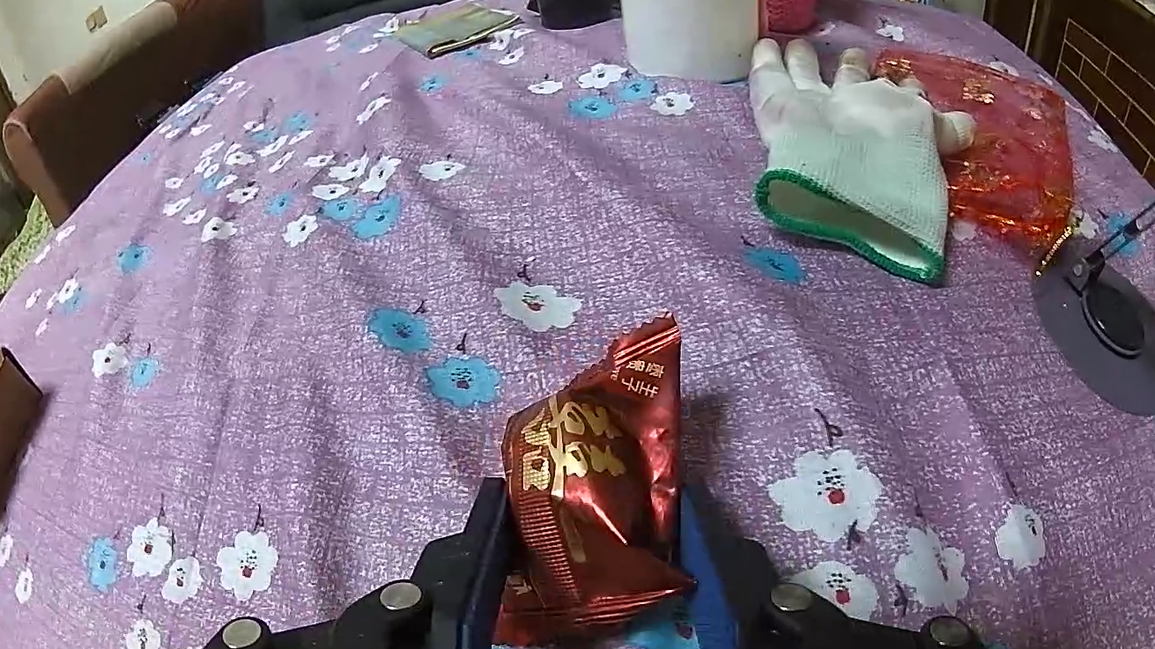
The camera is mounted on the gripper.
- Judging by the image, how wide do you think the red foil snack packet located at 589,453 is?
Options: 0.057 metres | 0.036 metres
- 0.036 metres
